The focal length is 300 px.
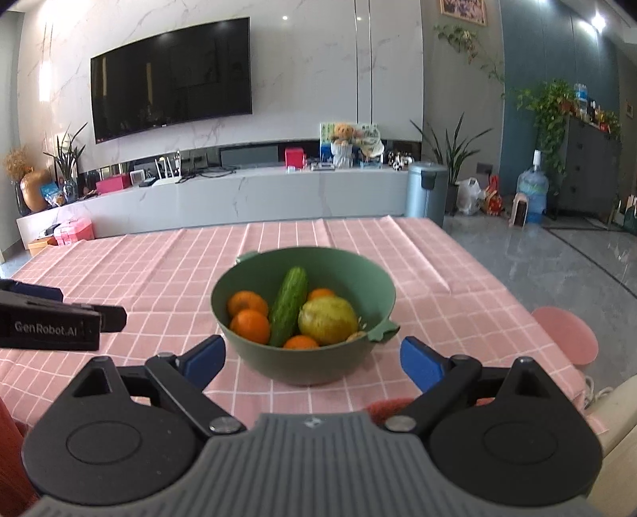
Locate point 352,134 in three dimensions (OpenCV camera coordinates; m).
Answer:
(0.243, -0.874, 1.797)

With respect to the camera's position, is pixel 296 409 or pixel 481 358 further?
pixel 481 358

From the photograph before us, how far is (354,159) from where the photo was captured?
6.149ft

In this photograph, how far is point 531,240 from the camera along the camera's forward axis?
1.573 m

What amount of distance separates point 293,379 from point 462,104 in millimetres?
2299

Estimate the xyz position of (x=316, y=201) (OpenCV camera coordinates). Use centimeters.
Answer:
(1.2, -41.8, 181.1)

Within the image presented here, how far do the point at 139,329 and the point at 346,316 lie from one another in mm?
283

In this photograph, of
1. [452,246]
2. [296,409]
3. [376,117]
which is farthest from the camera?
[376,117]

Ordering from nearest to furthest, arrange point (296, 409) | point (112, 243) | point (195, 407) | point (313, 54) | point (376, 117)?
1. point (195, 407)
2. point (296, 409)
3. point (112, 243)
4. point (313, 54)
5. point (376, 117)

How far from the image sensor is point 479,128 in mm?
1864

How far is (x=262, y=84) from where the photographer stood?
1630 mm

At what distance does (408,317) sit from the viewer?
1.243ft

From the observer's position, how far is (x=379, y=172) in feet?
5.738

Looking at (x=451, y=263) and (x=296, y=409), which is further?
(x=451, y=263)

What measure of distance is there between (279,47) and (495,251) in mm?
1804

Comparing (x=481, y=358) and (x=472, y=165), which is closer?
(x=481, y=358)

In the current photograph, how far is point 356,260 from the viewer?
367 millimetres

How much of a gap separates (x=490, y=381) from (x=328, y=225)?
0.615 metres

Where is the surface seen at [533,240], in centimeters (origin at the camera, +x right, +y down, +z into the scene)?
(144.8, -19.1, 158.6)

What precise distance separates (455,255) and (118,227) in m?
2.034

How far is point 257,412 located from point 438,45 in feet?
7.752

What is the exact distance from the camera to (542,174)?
1724 mm

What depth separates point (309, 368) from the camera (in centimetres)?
24.6
